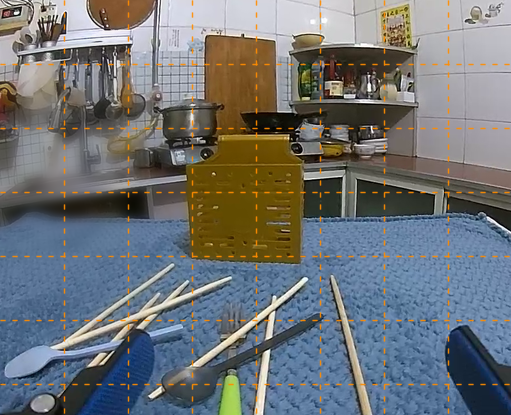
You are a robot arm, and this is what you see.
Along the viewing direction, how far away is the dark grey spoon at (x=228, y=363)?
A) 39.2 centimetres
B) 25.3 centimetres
B)
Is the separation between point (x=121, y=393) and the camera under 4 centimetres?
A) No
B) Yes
A)
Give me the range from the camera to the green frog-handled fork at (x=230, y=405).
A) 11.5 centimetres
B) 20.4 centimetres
B)
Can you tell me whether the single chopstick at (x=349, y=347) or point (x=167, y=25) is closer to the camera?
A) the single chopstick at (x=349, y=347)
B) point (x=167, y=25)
A)
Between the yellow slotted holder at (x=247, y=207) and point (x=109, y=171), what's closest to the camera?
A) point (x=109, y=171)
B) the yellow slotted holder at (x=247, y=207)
B)
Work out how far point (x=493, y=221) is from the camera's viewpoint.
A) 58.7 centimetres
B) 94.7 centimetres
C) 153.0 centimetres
A)
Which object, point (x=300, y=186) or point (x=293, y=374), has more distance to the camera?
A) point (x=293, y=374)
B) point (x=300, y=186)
B)
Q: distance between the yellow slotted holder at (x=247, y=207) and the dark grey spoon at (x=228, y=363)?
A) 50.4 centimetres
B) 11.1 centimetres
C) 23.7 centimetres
C)
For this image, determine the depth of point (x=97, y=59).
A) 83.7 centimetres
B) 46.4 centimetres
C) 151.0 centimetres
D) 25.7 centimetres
C)
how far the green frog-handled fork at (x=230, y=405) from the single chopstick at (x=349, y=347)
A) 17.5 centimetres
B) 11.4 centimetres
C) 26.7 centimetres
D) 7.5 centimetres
B)
